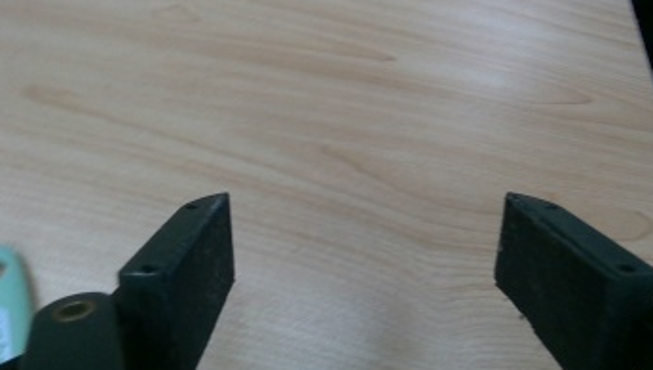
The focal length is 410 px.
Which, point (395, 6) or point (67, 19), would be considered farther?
point (395, 6)

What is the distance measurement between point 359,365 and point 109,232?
0.309 feet

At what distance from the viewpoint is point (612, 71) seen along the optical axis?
215 millimetres

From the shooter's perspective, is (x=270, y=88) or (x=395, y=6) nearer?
(x=270, y=88)

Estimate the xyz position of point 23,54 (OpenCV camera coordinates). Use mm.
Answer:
(-124, -54, 170)

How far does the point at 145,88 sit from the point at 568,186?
18.2 cm

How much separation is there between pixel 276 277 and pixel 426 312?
0.173 ft

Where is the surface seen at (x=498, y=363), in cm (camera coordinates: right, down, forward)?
(5.8, 6.0, 13.5)

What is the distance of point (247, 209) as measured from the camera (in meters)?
0.150

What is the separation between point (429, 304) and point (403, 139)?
6.9cm

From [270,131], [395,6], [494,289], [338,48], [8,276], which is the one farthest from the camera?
[395,6]

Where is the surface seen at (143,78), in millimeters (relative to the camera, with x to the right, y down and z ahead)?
(-76, -44, 172)

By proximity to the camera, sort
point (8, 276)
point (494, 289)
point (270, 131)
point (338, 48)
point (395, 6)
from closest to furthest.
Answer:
point (8, 276), point (494, 289), point (270, 131), point (338, 48), point (395, 6)

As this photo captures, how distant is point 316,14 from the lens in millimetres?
204

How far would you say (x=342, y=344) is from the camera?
0.133 metres

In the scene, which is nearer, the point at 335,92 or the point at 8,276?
the point at 8,276

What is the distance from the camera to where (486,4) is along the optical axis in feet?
0.746

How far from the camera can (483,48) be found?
0.210m

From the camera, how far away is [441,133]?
0.179m

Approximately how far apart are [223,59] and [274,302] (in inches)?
4.27

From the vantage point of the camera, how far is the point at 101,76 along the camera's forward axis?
170 mm

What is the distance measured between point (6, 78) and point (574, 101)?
25.0cm

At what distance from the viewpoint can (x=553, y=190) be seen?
0.567ft
